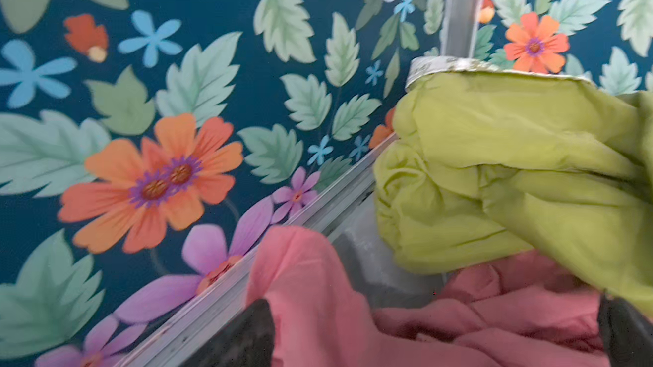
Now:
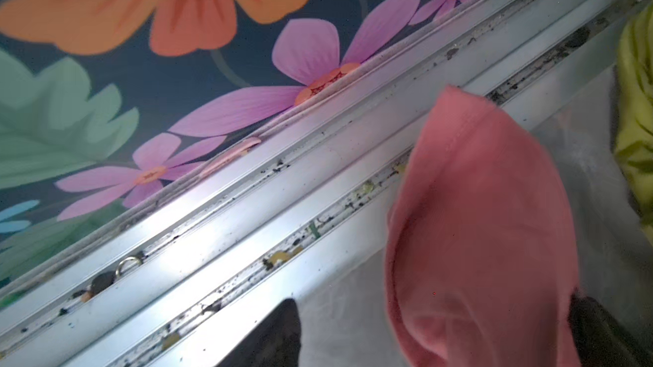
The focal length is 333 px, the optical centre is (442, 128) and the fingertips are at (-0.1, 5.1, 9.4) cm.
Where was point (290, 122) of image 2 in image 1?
[192, 308]
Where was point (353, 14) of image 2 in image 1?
[230, 219]
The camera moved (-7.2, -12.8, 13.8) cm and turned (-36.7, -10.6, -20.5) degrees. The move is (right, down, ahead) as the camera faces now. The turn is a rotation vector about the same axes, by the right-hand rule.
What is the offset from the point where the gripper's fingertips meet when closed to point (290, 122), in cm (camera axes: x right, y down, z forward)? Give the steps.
Same point in image 1: (192, 308)
Lens distortion: small, but non-square pixels can throw off triangulation
Depth by eye ≈ 18.6 cm
Right of the camera = (x - centre x) · depth / focal length = (290 - 442) · 18.6 / 333 = -8.5 cm
Down from the camera = (y - centre y) · depth / focal length = (122 - 128) · 18.6 / 333 = -0.3 cm
From the fingertips = (right, down, depth) - fingertips = (-8.5, -0.3, 18.6) - (-0.1, 5.1, 9.4) = (-8.4, -5.4, 9.2) cm
Between the fingers? no
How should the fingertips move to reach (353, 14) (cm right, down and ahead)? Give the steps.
Same point in image 1: (230, 219)
Lens distortion: small, but non-square pixels can throw off triangulation
Depth by eye ≈ 14.8 cm
Right of the camera ≈ -4.0 cm
Down from the camera ≈ -4.7 cm
From the fingertips = (right, down, depth) - fingertips = (-4.0, -4.7, 14.8) - (-0.1, 5.1, 9.4) = (-3.9, -9.8, 5.4) cm
Between the fingers? no
